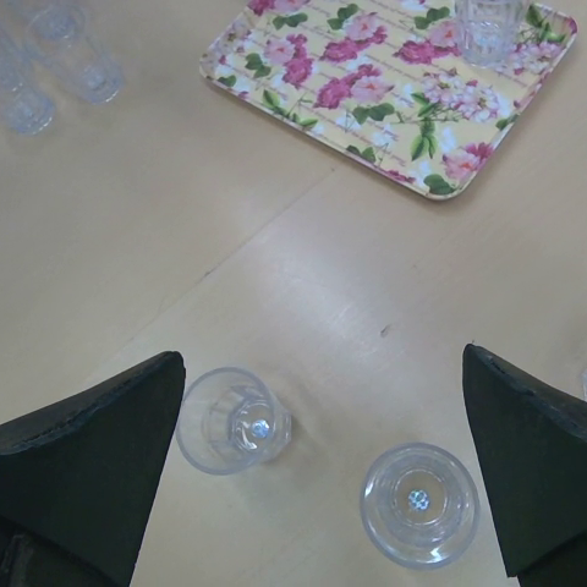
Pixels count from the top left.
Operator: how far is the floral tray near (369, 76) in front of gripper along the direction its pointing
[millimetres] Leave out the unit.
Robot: 358
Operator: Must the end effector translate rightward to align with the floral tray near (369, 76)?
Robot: yes
